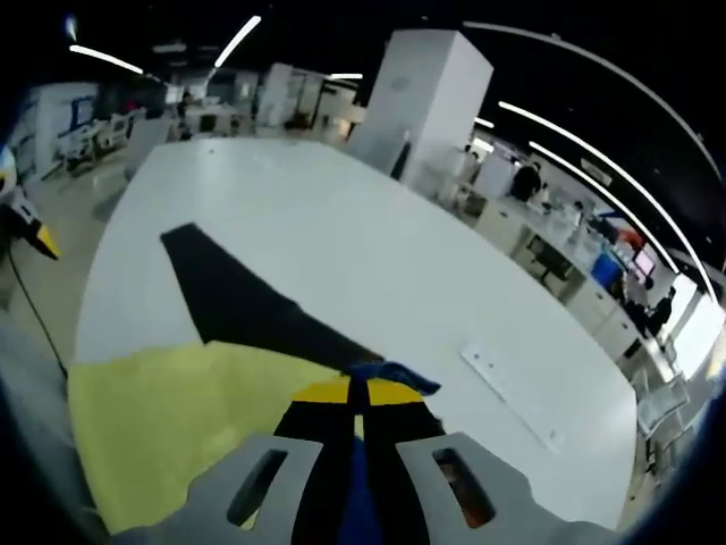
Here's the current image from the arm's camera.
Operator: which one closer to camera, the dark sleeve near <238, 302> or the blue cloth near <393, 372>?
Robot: blue cloth
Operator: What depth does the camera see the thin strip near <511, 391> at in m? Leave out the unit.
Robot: 0.318
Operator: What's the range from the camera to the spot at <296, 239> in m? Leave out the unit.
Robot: 0.498
